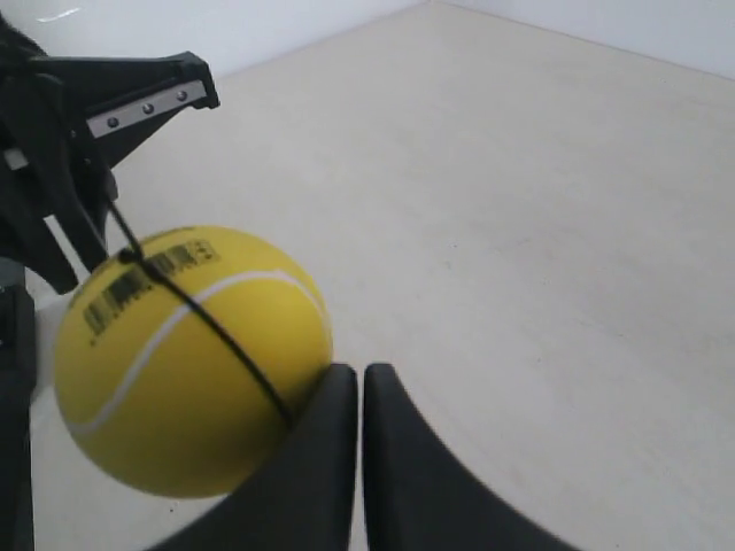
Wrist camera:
Compare the depth of the spot at [501, 266] and the spot at [222, 214]. Which is farther? Between the spot at [501, 266] and the spot at [222, 214], the greater distance from the camera belongs to the spot at [222, 214].
Compare the depth of the spot at [629, 217] and the spot at [346, 64]. Which is farther? Between the spot at [629, 217] and the spot at [346, 64], the greater distance from the camera belongs to the spot at [346, 64].
Compare the depth of the spot at [424, 501] and the spot at [681, 167]. Which is farther? Between the spot at [424, 501] and the spot at [681, 167], the greater distance from the camera belongs to the spot at [681, 167].
